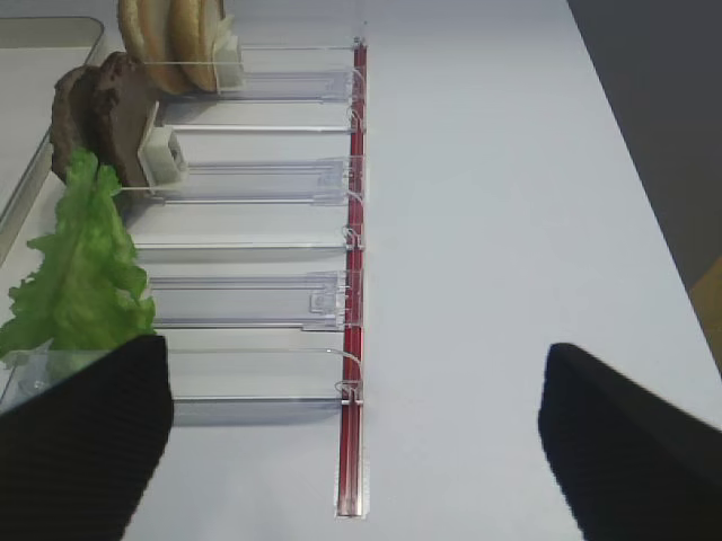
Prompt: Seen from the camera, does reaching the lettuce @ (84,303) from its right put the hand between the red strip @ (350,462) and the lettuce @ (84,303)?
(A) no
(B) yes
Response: (B)

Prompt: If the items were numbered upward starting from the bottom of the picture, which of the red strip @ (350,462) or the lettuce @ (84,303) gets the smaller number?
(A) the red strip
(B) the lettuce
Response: (A)

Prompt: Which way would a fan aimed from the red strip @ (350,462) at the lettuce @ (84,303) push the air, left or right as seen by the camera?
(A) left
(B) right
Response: (A)

